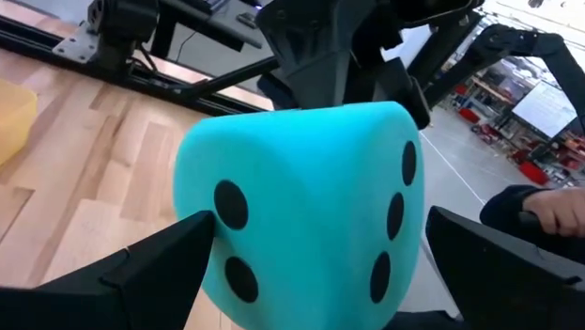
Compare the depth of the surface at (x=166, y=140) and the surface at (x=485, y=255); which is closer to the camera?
surface at (x=485, y=255)
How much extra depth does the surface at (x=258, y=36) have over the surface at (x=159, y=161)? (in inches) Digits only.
22.7
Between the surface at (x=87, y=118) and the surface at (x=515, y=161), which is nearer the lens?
surface at (x=87, y=118)
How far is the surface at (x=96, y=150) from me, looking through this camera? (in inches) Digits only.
16.4
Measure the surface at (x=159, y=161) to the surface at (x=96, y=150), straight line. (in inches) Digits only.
3.2
